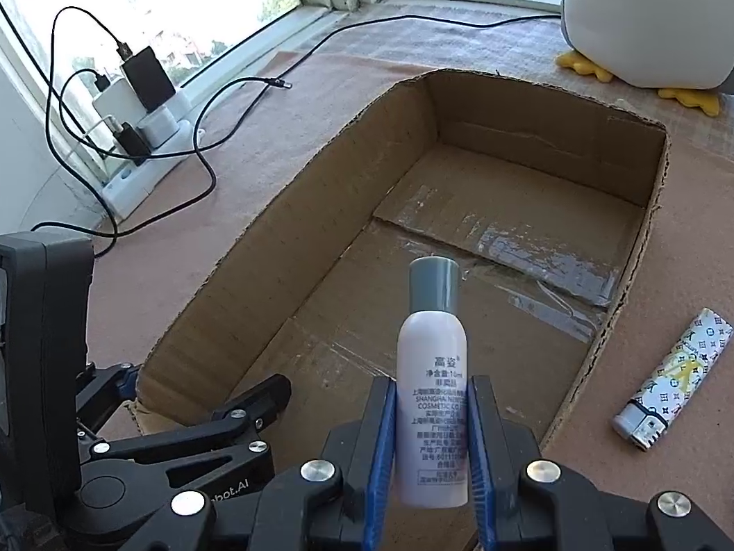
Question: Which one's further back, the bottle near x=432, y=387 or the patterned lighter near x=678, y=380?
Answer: The patterned lighter.

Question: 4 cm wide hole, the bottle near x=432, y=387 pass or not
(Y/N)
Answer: Y.

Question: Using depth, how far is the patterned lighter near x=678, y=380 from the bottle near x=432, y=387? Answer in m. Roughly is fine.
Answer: 0.13 m.

